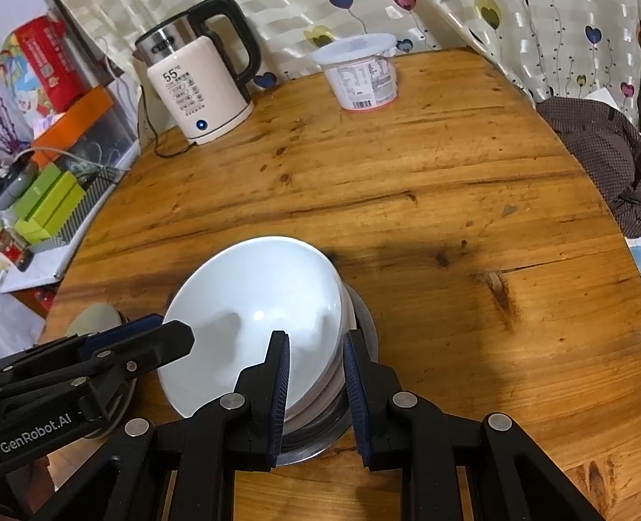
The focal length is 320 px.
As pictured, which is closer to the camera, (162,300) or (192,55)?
(162,300)

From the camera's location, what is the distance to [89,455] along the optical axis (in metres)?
0.209

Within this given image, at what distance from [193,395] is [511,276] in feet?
0.716

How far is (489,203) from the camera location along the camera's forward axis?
23.9 cm

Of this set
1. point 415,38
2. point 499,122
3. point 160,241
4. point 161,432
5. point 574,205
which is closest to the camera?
point 161,432

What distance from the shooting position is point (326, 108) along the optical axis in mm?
439

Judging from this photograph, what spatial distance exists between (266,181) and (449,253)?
23.1 centimetres

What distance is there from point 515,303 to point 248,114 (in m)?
0.523

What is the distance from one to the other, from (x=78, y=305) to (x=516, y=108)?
0.665 meters

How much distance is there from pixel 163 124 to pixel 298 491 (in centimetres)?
81.8

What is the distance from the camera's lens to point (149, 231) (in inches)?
15.61

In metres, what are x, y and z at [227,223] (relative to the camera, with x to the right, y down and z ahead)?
(-0.105, -0.041, 0.340)

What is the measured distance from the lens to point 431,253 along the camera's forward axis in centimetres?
23.1

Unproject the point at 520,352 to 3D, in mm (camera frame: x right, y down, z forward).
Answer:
(128, 58, 164)

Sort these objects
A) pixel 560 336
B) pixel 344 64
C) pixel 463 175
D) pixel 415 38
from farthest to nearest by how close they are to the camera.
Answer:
pixel 415 38 → pixel 344 64 → pixel 463 175 → pixel 560 336

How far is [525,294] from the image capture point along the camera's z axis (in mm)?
184

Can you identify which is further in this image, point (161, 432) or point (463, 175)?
point (463, 175)

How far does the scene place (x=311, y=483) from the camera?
6.26 inches

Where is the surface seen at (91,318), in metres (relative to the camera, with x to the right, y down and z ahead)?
(-0.255, 0.066, 0.279)

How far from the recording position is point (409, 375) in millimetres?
184

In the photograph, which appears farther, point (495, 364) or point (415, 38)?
point (415, 38)

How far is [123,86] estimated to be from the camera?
634 millimetres

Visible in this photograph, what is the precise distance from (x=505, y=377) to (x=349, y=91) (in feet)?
1.220
